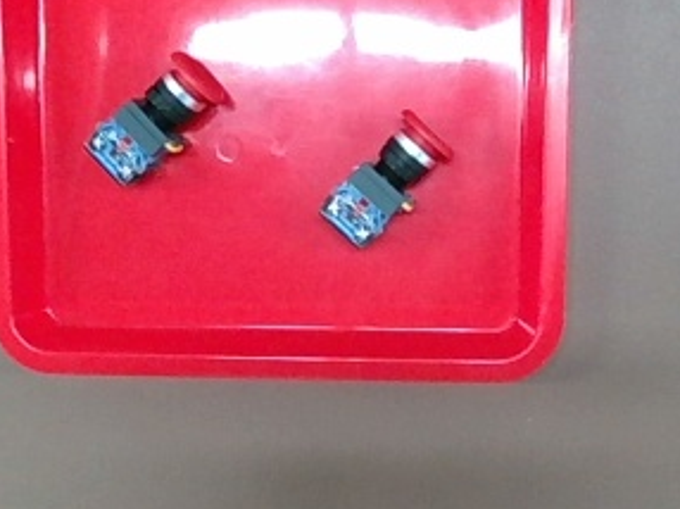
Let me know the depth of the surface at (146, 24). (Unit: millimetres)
544 millimetres.
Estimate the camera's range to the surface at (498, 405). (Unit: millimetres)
550 millimetres.
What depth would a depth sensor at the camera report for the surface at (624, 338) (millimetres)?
540 millimetres.
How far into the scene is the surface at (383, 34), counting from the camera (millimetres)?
533 millimetres.
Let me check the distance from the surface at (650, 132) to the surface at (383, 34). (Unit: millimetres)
165 millimetres.
